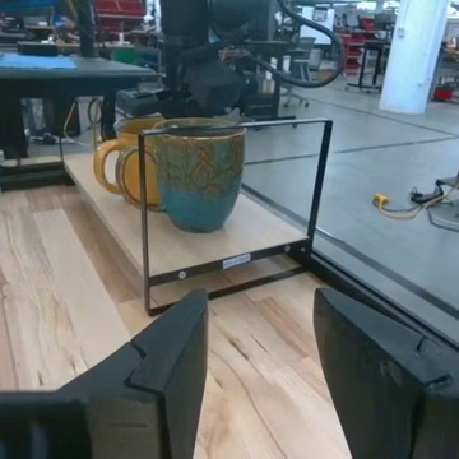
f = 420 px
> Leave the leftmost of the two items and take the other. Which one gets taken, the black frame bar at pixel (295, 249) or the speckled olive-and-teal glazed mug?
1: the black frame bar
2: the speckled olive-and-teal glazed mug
1: the black frame bar
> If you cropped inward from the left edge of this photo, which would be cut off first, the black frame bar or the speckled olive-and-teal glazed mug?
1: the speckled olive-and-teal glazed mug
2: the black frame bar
1: the speckled olive-and-teal glazed mug
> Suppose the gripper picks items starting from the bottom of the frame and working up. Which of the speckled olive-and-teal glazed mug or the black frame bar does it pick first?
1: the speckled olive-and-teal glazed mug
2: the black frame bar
2: the black frame bar
